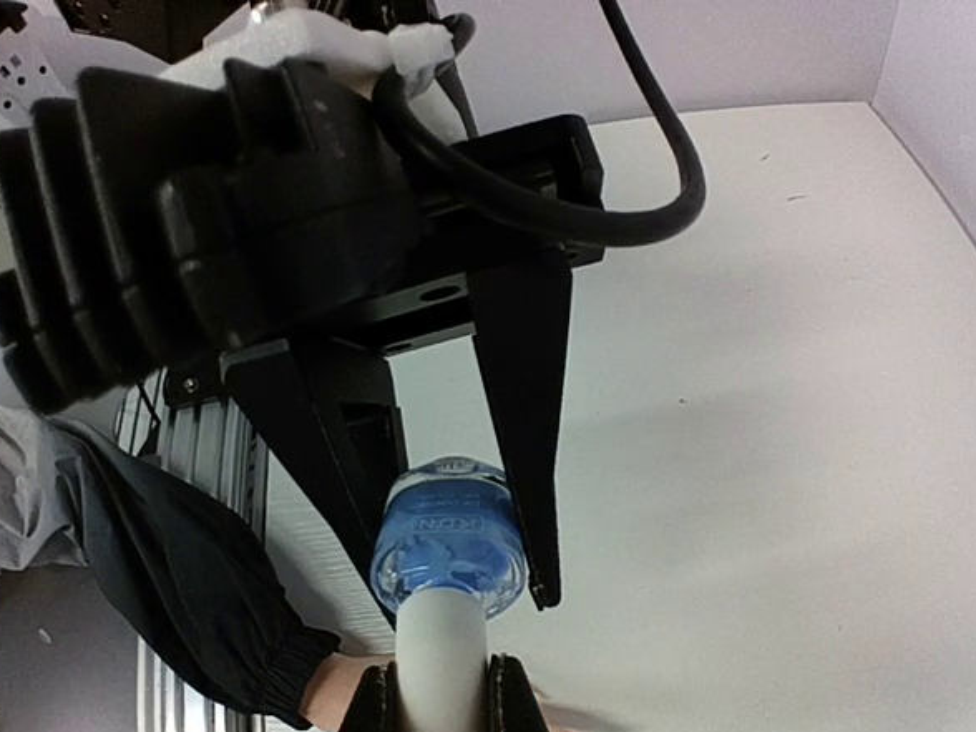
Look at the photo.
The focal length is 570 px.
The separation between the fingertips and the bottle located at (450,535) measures 0.031 meters.
